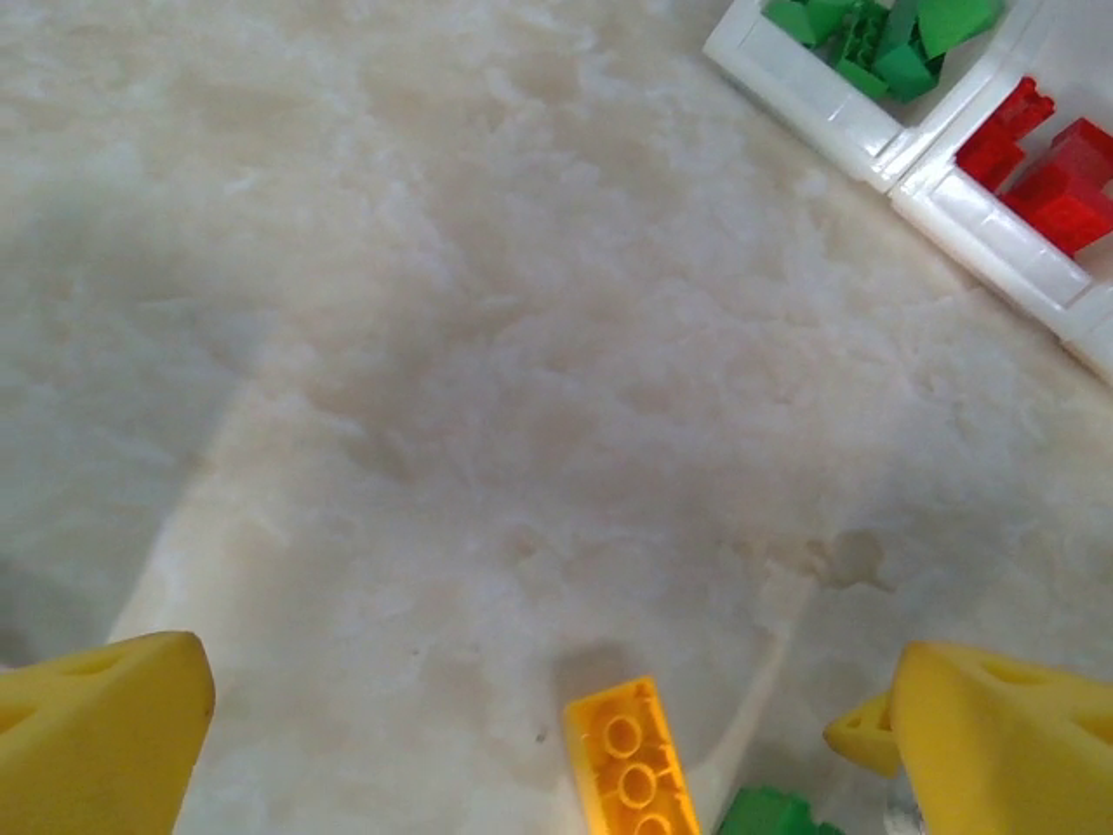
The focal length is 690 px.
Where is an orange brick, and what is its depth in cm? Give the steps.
Pixel: (635, 766)
Opposite edges: (578, 783), (675, 754)
Apparent size = √((675 − 578)² + (783 − 754)²) = 101 px
Physical size ≈ 3.5 cm
Distance = focal length × physical size ÷ apparent size = 690 × 3.5 ÷ 101 = 23.9 cm
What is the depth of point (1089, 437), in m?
0.363
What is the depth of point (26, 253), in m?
0.255
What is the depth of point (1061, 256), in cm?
33.5
